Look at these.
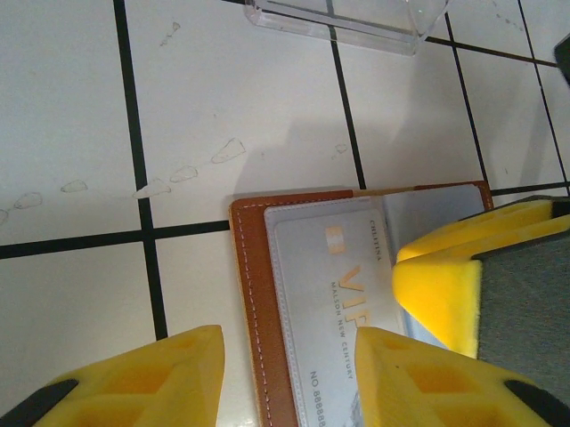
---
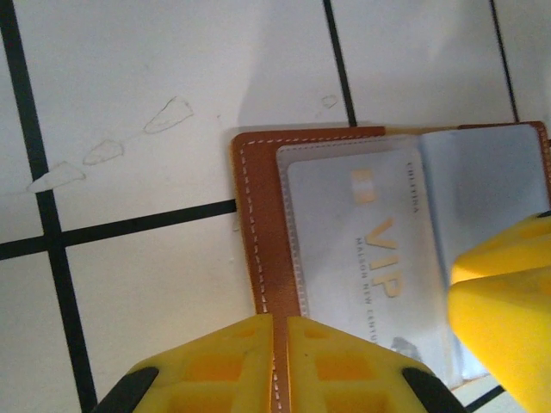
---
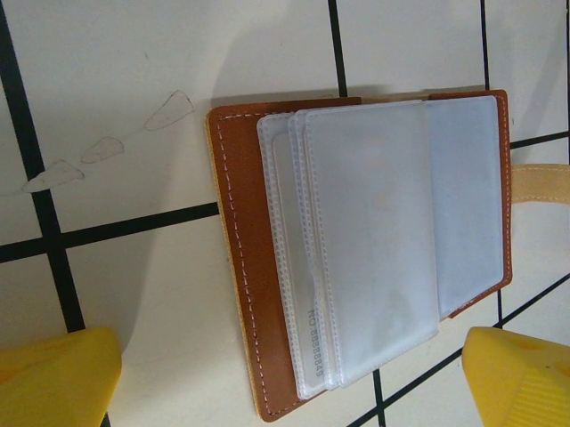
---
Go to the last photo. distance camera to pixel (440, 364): 0.175 meters
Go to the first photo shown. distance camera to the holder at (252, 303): 0.132 meters
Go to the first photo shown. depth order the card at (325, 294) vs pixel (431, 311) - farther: The card at (325, 294)
